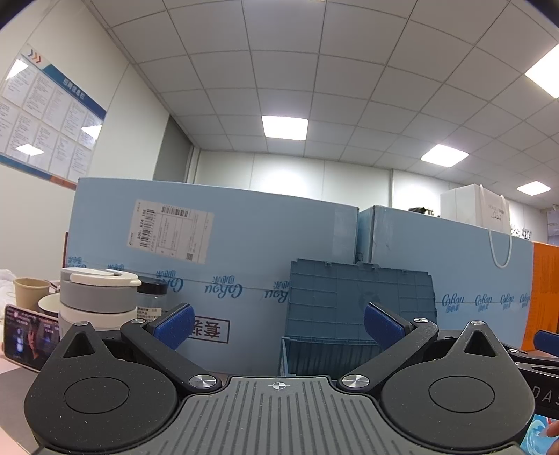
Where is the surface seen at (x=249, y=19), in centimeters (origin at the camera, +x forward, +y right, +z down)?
(142.9, -23.0, -168.1)

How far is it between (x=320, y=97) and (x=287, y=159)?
1750mm

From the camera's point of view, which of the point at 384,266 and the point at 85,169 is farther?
the point at 85,169

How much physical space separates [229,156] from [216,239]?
416.9 centimetres

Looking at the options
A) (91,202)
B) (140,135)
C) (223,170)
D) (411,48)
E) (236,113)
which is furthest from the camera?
(223,170)

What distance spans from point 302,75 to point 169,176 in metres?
2.263

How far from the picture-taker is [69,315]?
155 mm

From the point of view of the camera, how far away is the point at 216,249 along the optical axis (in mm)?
361

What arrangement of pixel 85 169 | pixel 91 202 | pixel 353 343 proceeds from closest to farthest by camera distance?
pixel 353 343
pixel 91 202
pixel 85 169

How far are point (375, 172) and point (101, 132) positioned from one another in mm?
3948

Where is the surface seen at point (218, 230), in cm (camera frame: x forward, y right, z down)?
(36.3, -8.6, -1.7)

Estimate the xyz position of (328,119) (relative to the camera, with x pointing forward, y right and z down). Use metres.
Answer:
(2.898, 0.591, -1.487)

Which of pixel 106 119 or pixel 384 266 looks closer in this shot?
pixel 384 266

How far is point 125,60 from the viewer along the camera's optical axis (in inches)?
68.98

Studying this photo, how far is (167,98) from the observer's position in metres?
2.616

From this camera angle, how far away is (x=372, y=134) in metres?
3.066

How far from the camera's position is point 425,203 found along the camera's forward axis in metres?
3.899

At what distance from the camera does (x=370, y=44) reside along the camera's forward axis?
1.548 meters

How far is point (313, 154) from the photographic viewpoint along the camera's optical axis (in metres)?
4.013

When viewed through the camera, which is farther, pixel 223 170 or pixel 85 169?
pixel 223 170

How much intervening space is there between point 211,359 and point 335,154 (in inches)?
156.82

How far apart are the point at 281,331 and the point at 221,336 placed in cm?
8.8

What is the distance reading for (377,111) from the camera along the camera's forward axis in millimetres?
2511
